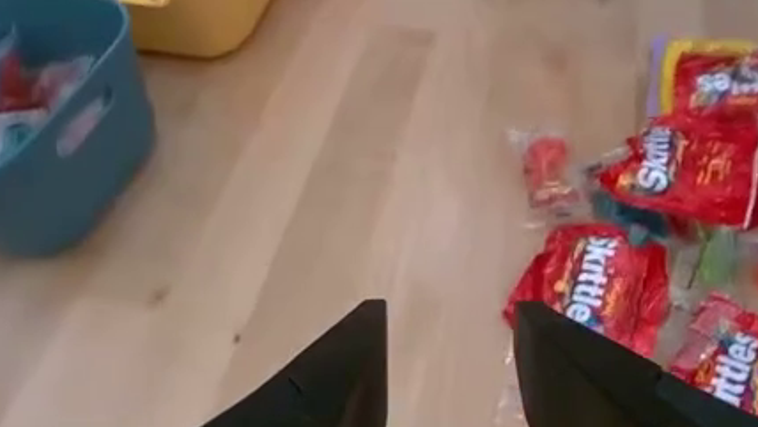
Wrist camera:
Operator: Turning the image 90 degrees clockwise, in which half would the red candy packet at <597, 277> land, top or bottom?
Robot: bottom
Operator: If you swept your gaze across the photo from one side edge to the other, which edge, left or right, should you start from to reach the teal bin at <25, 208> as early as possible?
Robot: left
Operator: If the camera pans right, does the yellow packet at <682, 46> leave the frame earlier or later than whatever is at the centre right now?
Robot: later
